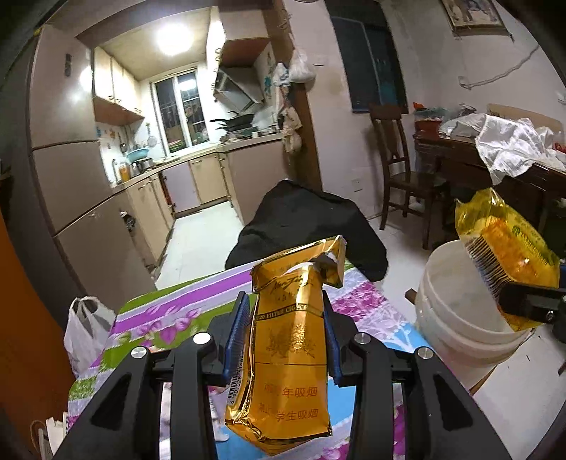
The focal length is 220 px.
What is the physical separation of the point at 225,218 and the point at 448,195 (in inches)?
87.02

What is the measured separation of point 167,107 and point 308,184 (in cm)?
275.0

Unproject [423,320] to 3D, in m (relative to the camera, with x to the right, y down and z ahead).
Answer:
(0.215, 0.121, 0.262)

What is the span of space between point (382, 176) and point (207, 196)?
7.501 ft

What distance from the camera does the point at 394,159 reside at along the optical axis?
133.2 cm

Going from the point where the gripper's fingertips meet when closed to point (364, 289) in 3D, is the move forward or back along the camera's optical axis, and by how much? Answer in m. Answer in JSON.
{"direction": "forward", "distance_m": 0.232}

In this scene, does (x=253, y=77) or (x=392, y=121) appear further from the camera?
(x=253, y=77)

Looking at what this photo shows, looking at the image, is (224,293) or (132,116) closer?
(224,293)

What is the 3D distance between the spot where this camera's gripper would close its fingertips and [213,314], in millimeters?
297

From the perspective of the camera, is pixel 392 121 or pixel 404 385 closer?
pixel 404 385

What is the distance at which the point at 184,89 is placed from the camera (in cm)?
252.6

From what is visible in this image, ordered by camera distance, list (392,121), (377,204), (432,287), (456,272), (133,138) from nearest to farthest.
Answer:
(432,287) → (456,272) → (392,121) → (377,204) → (133,138)

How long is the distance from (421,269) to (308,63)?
4.712ft

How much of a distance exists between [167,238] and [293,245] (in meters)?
1.703

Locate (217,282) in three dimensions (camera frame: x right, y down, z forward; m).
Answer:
(-0.144, 0.094, 0.465)

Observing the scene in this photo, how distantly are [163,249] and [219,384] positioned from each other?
6.967ft

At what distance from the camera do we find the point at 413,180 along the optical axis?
119.4 cm

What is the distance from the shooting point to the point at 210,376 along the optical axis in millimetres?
62

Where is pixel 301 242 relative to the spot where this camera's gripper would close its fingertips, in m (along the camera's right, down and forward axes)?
(0.098, -0.021, 0.938)

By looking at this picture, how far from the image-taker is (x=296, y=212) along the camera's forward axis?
1277mm

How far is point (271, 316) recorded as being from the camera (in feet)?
0.312

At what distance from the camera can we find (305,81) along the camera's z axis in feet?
3.579

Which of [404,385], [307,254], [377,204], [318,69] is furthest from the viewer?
[377,204]

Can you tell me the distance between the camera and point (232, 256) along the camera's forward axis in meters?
1.350

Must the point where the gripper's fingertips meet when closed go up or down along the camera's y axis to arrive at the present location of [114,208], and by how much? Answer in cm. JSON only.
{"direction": "up", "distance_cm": 20.8}

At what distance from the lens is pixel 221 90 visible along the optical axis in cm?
210.5

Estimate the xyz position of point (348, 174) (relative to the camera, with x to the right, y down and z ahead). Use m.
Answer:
(0.492, -0.483, 1.499)
